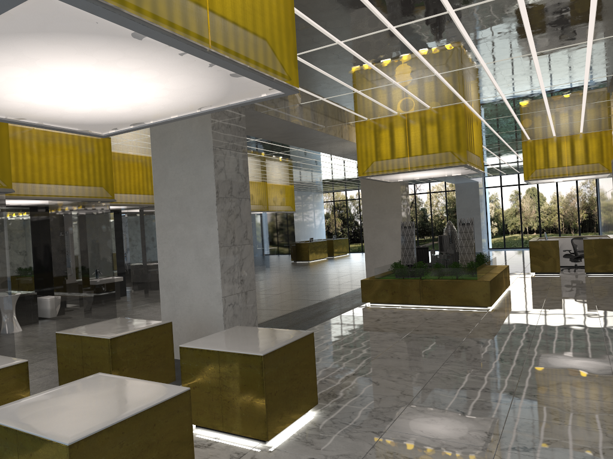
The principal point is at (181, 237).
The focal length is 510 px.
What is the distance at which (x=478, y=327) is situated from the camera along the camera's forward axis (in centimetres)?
1236

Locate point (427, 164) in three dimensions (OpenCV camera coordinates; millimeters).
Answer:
(7198, -2137, 15008)

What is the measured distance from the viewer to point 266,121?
12.7m

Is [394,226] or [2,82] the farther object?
[394,226]

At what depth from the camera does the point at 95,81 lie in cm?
483

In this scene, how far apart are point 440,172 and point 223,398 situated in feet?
42.6

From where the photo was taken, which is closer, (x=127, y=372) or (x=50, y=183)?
(x=127, y=372)

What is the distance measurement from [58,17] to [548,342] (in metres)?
11.6

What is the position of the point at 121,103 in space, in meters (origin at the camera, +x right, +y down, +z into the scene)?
(-0.67, -1.49, 5.65)

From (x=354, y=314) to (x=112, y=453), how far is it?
40.4 ft

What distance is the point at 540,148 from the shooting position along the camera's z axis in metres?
22.2

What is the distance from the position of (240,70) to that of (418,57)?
7242 millimetres

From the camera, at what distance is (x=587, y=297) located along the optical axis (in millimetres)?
15729

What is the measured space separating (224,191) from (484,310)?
30.3 feet

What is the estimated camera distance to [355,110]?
574 inches

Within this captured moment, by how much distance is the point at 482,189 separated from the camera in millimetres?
40482

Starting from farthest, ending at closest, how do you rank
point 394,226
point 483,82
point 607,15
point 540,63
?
point 394,226 → point 483,82 → point 540,63 → point 607,15

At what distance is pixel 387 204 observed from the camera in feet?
70.3

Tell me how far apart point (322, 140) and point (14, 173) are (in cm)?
933

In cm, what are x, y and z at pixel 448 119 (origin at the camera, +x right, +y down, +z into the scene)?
(762, -337, 1464)

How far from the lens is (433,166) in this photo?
48.9 ft

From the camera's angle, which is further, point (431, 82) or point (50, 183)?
point (50, 183)

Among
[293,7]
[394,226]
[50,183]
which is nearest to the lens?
[293,7]
